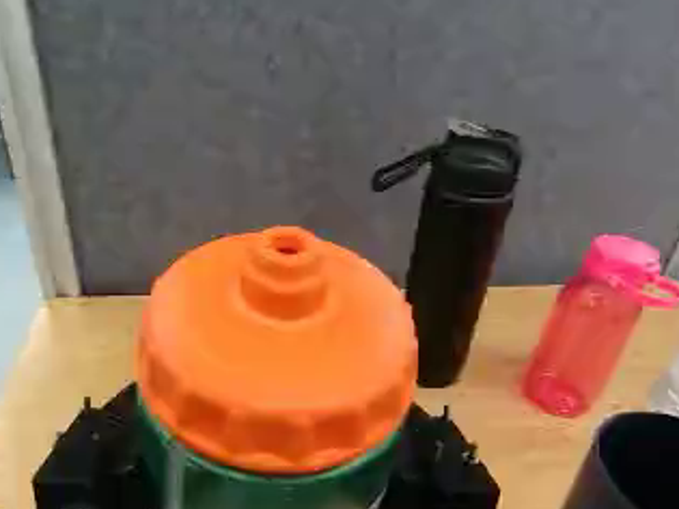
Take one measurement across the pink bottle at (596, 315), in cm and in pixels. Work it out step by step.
True size ≈ 17.8 cm
Edge pixels: (526, 396), (656, 249)
Size in the image = √((656 − 526)² + (396 − 249)²) = 196 px
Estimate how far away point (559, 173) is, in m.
0.643
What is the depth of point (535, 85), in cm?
57.8
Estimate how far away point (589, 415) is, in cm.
50.7
